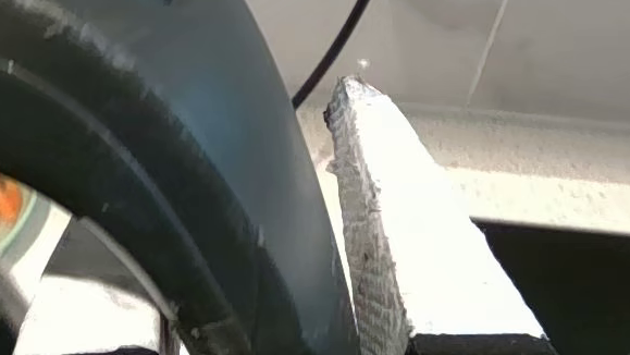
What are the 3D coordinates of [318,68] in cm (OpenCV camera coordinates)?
(0.0, -7.1, 46.0)

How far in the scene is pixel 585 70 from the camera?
1.615ft

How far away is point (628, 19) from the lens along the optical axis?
469 millimetres

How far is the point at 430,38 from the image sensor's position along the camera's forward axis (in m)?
0.464

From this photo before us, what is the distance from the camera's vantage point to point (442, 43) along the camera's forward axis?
0.468 m

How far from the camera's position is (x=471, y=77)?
1.601ft

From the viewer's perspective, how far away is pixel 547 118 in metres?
0.515

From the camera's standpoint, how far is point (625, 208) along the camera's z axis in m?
0.540

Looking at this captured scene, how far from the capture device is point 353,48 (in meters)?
0.463

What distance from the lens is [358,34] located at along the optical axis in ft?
1.501
